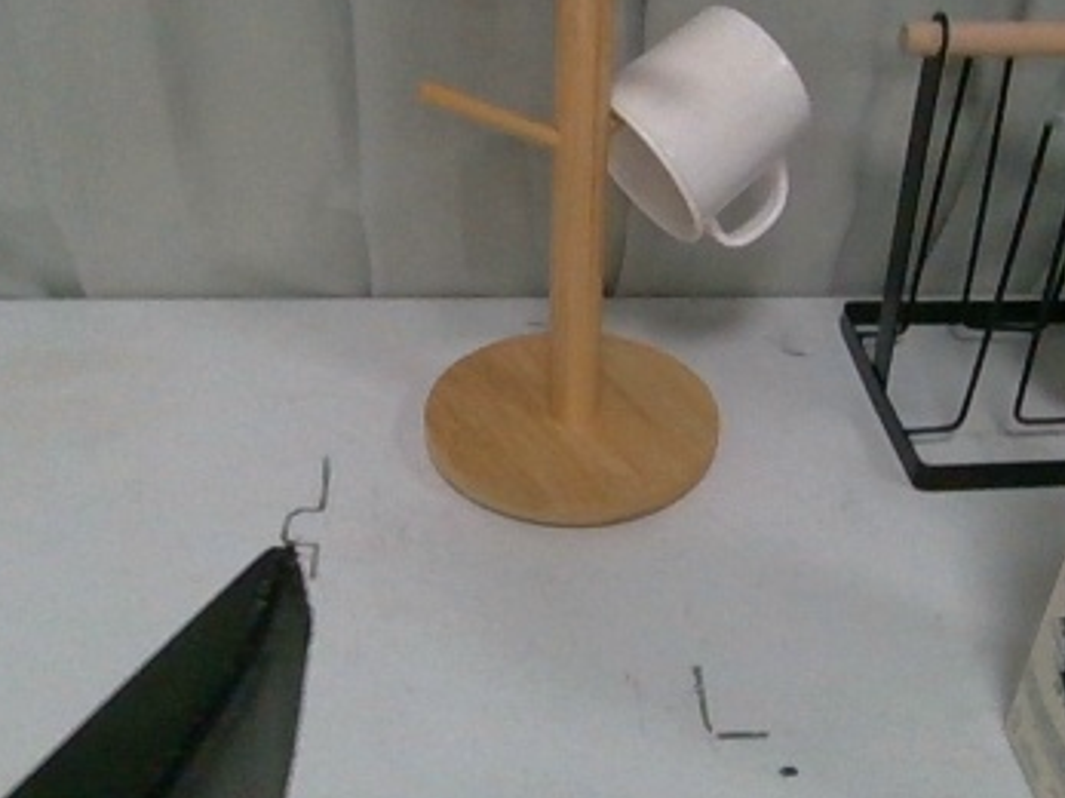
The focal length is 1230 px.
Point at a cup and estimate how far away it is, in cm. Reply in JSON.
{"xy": [713, 105], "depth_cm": 46.4}
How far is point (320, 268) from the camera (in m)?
0.613
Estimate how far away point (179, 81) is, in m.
0.539
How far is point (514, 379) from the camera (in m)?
0.550
